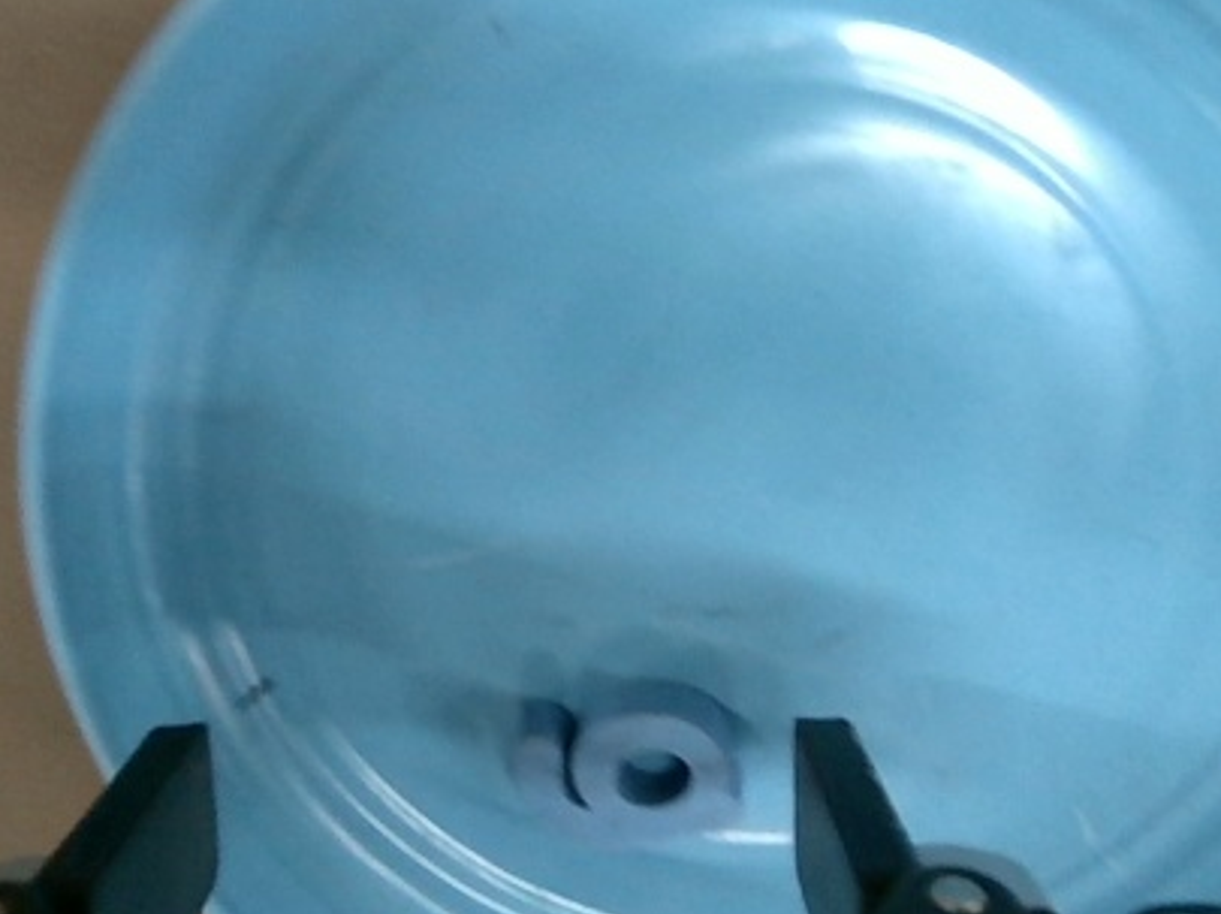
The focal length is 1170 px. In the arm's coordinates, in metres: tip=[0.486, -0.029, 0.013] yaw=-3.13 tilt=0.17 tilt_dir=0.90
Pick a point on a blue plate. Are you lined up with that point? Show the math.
Blue plate: pixel (818, 212)
Spot straight below the gripper: (518, 704)
Gap right in the picture ≈ 0.043 m
Gap up in the picture ≈ 0.076 m
Picture right, in the arm's axes = (cos(yaw), sin(yaw)) = (cos(-3.13), sin(-3.13)) = (-1.000, -0.012)
Picture up, in the arm's axes = (-sin(yaw), cos(yaw)) = (0.012, -1.000)
Move = gap right · picture right + gap up · picture up = 0.043 · (-1.000, -0.012) + 0.076 · (0.012, -1.000) = (-0.042, -0.077) m
Target = tip + move = (0.486, -0.029) + (-0.042, -0.077) = (0.444, -0.106) m
Length of the move = √((-0.042)² + (-0.077)²) = 0.088 m
Lined up (within 0.02 m)? 0.088 ≥ 0.02, so no
